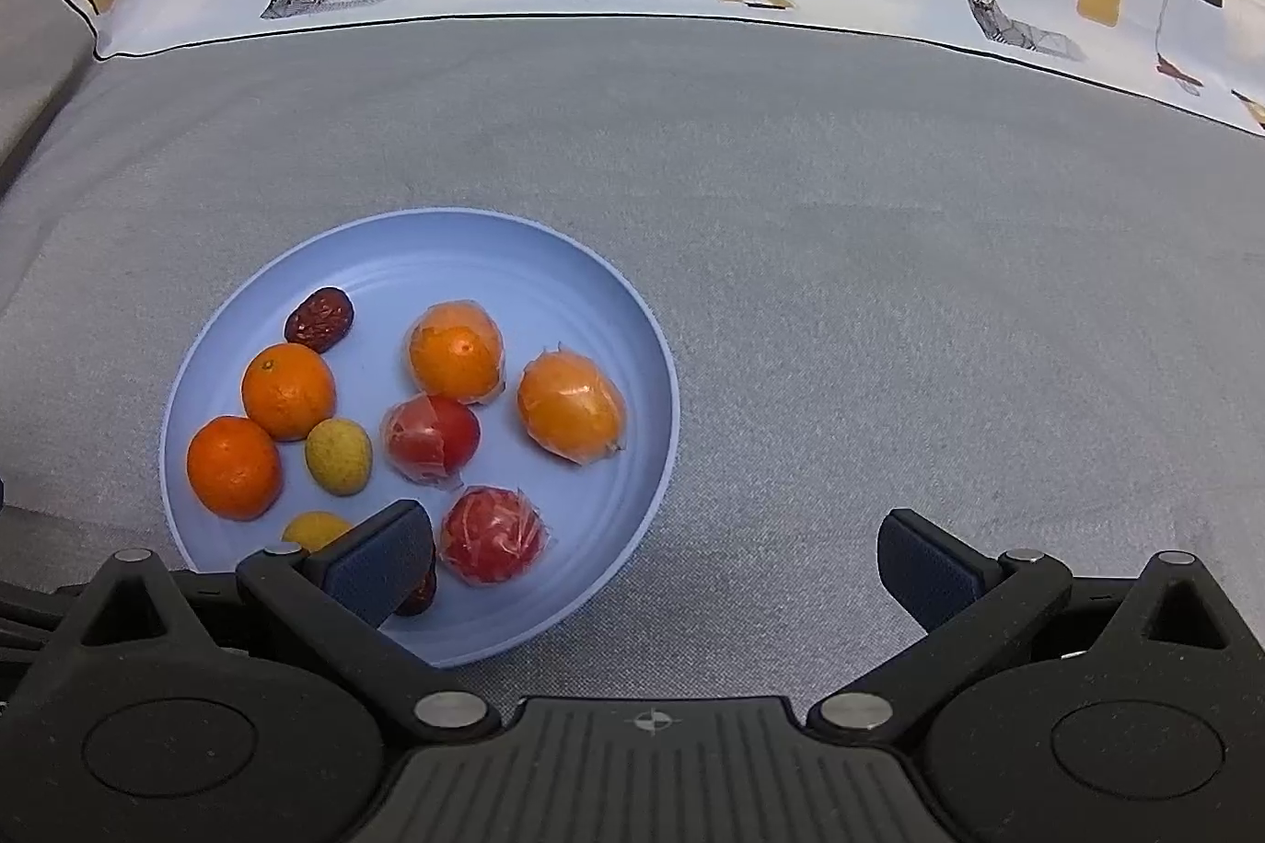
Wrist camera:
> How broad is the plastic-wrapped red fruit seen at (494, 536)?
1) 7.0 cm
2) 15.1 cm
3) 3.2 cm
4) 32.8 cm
3
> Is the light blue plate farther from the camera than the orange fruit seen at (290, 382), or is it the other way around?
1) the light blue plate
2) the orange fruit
1
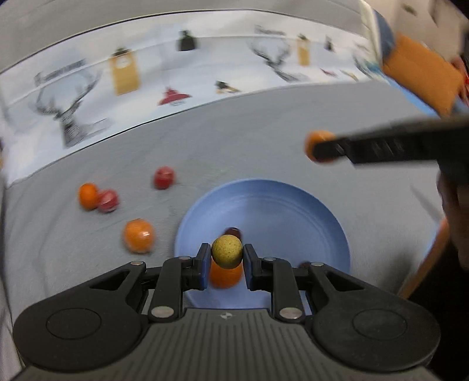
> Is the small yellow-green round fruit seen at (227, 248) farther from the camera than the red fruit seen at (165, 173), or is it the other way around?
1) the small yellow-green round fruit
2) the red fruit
2
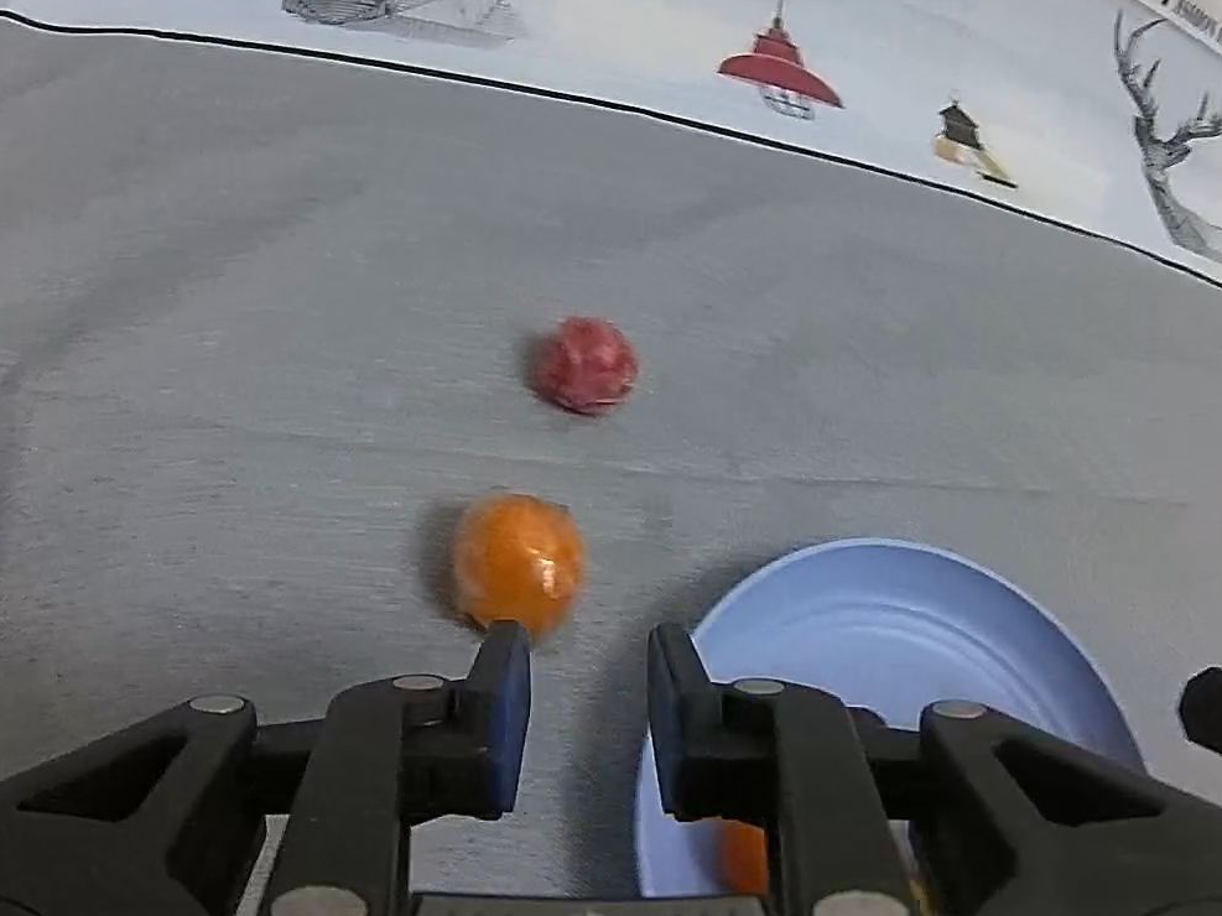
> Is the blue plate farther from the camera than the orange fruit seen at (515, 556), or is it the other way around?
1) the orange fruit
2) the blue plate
2
